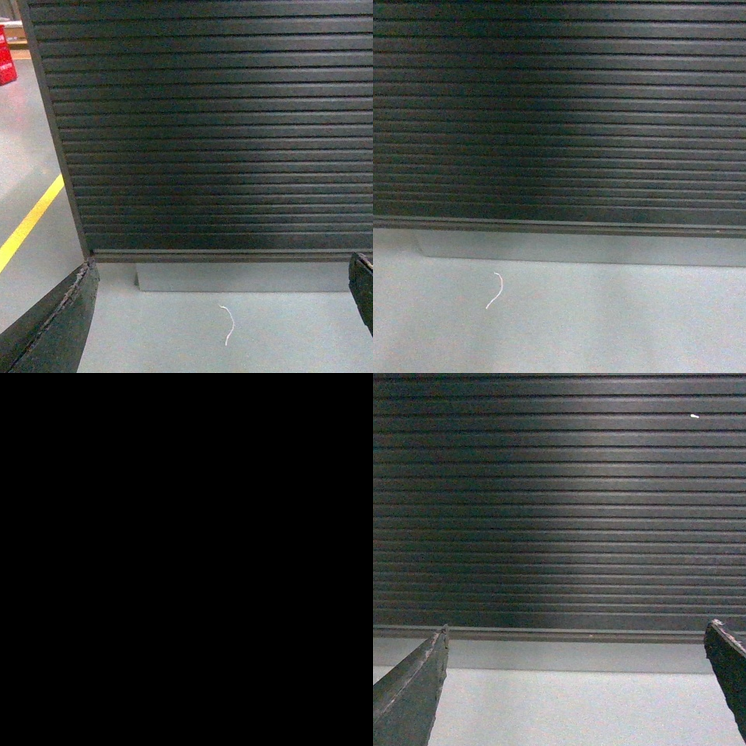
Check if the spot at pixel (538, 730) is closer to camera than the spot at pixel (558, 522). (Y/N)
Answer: N
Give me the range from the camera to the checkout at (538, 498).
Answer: 51.0 centimetres
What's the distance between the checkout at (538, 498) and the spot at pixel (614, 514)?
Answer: 12.8 centimetres
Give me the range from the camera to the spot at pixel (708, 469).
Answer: 49.3 centimetres
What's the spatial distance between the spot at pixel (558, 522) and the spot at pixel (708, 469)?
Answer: 24.8 centimetres
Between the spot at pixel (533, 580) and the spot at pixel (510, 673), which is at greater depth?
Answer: the spot at pixel (510, 673)
